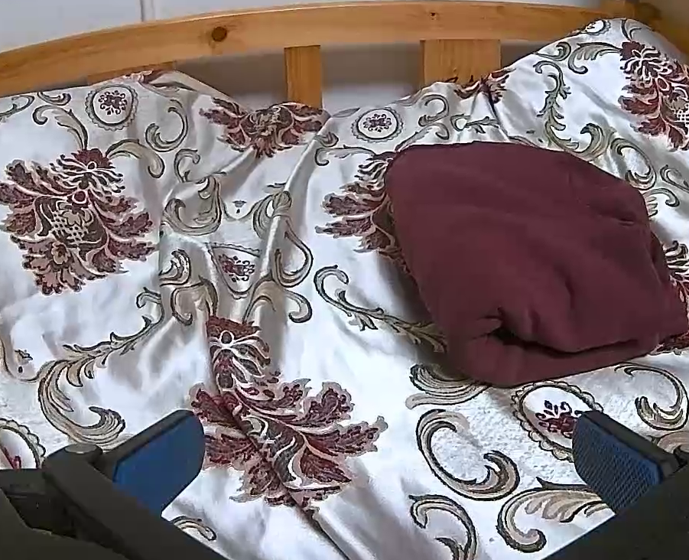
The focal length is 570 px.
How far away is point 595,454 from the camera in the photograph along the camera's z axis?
0.392 feet

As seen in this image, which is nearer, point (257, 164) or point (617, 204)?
point (617, 204)

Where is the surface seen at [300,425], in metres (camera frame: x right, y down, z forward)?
(-0.027, 0.086, 0.332)

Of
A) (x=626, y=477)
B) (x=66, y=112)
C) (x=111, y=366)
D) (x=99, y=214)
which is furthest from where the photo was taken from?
(x=66, y=112)

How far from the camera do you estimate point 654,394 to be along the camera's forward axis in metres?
0.330

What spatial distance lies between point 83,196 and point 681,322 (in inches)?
20.45

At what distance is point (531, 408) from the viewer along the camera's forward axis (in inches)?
13.36

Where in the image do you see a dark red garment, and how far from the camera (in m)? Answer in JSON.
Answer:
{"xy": [530, 262], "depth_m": 0.349}

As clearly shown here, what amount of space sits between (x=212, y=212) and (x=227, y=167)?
0.061m

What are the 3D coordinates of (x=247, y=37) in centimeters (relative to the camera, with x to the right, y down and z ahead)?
(-12.4, -29.7, 65.6)

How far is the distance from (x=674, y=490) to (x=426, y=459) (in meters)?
0.240

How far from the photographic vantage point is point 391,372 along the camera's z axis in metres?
0.373

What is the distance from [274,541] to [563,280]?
0.233 m

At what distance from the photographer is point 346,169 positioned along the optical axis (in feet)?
1.936

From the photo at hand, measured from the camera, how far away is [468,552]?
0.822 feet

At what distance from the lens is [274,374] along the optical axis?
37.6 cm

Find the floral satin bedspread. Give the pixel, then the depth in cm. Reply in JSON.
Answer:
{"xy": [91, 285], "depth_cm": 43.0}

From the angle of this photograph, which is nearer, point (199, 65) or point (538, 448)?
point (538, 448)

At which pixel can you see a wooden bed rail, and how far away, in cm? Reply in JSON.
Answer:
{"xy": [259, 32], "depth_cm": 65.7}

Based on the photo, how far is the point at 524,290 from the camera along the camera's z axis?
1.098 ft
